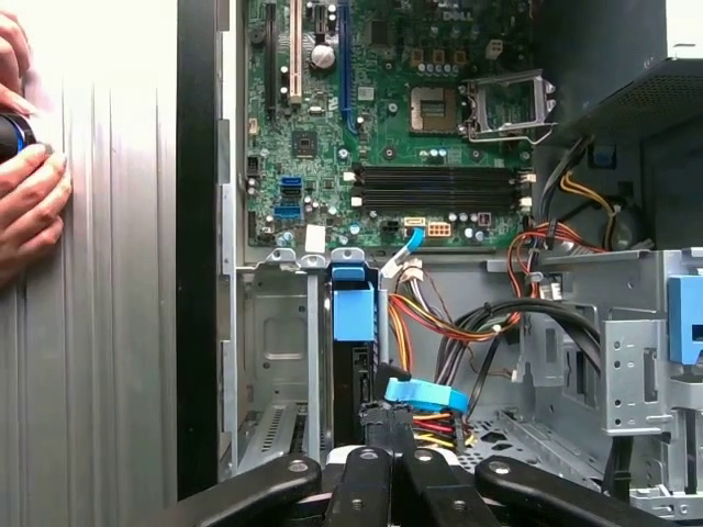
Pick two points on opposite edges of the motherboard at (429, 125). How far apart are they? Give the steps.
True size ~ 24.9 cm
Edge pixels: (247, 125), (547, 125)
Size in the image = 547 - 247 = 300 px
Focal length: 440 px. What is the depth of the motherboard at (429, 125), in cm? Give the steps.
Distance = focal length * true size / size in the image = 440 * 24.9 / 300 = 36.5 cm
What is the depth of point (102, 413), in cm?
37.2
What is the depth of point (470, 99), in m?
0.373
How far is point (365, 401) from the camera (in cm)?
22.8
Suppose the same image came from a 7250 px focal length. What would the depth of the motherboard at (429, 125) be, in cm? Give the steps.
Distance = focal length * true size / size in the image = 7250 * 24.9 / 300 = 601.8 cm
